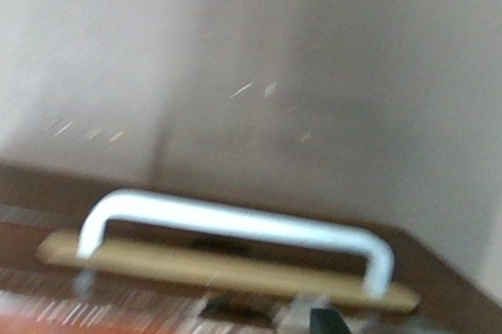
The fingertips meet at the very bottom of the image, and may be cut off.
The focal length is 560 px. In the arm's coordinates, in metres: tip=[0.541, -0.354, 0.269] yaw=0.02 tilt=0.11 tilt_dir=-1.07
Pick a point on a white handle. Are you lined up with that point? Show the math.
White handle: pixel (128, 205)
Spot straight below the gripper: (149, 201)
Offset right in the image ≈ -0.011 m
Offset up in the image ≈ -0.002 m
Image right, in the arm's axes = (cos(yaw), sin(yaw)) = (cos(0.02), sin(0.02)) = (1.000, 0.020)
Image up, in the arm's axes = (-sin(yaw), cos(yaw)) = (-0.020, 1.000)
Move = offset right × image right + offset up × image up = -0.011 × (1.000, 0.020) + (-0.002) × (-0.020, 1.000) = (-0.011, -0.002) m
Goal = tip + move = (0.541, -0.354) + (-0.011, -0.002) = (0.530, -0.356) m
Length of the move = √((-0.011)² + (-0.002)²) = 0.011 m
Lined up (within 0.02 m)? 0.011 < 0.02, so yes
